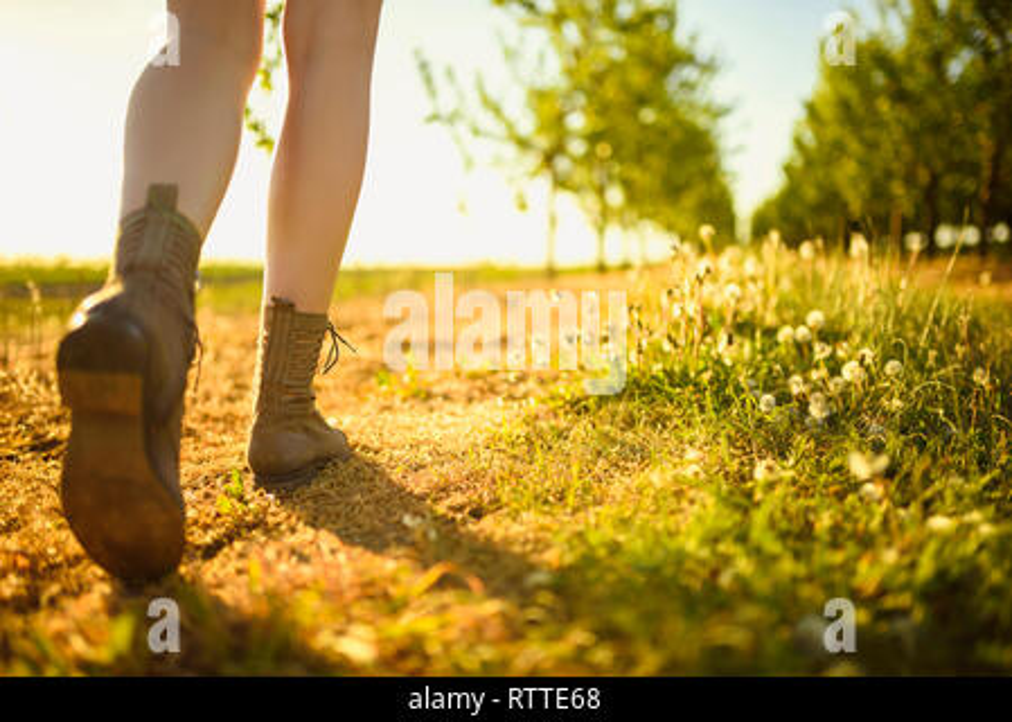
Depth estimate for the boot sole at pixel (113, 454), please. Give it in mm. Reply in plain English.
From the viewpoint of this photo, the boot sole at pixel (113, 454) is 693 mm away.
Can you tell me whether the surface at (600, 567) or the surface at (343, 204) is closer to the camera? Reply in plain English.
Of the surface at (600, 567) and the surface at (343, 204), the one in front from the camera's view is the surface at (600, 567).
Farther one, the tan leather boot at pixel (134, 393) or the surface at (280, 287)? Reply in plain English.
Comparing the tan leather boot at pixel (134, 393) with the surface at (280, 287), the object at greater depth is the surface at (280, 287).
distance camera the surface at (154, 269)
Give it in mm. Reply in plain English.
From where the picture was taken, the surface at (154, 269) is about 728 mm away.
